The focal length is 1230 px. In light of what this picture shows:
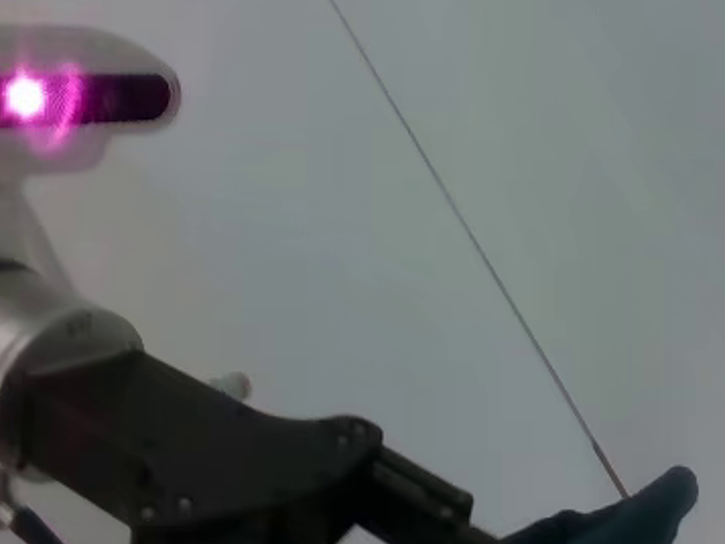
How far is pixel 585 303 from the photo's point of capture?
0.70 metres

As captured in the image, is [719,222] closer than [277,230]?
Yes

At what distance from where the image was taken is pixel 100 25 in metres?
1.04

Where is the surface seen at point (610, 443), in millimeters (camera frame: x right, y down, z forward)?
(149, 103, 735)

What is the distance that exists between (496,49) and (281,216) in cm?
30.4

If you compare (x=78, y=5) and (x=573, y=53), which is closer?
(x=573, y=53)

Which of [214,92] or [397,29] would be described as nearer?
[397,29]

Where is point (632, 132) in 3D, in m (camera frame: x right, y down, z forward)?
(0.138, -0.071, 0.618)

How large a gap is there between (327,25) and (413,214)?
13.4cm

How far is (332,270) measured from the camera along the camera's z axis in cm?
90.9

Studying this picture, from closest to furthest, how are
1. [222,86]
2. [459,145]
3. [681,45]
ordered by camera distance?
[681,45]
[459,145]
[222,86]

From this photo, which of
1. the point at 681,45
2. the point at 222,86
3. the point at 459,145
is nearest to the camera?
the point at 681,45

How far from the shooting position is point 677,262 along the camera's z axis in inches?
24.82

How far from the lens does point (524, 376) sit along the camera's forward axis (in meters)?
0.78

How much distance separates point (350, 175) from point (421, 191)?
7.4 centimetres

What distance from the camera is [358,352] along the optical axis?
0.93 metres

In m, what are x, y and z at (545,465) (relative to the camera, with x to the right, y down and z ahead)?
(0.119, 0.126, 0.798)

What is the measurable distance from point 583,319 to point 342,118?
0.734ft

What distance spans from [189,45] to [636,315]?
0.43 m

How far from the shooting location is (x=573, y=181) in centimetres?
66.8

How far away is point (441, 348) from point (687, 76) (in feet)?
1.04

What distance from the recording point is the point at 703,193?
1.961 feet

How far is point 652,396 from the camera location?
0.69 meters
